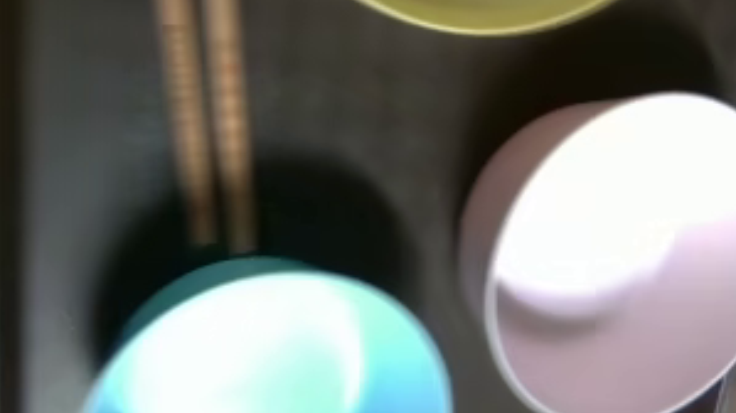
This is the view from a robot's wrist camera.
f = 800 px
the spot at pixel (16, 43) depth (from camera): 22.6cm.
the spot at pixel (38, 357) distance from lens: 25.6cm.
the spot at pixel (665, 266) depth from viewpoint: 32.8cm.
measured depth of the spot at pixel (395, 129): 28.1cm.
